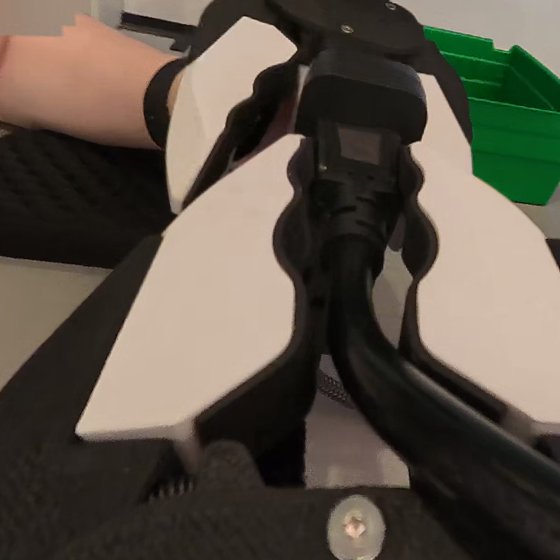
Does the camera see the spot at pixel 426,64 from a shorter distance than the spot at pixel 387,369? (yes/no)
no
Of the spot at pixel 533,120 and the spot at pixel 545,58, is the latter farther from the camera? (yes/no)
yes
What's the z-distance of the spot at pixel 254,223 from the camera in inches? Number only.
3.9
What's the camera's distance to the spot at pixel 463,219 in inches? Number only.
3.7
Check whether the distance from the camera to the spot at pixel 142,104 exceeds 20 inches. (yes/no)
no
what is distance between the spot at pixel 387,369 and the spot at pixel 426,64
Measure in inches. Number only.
6.6
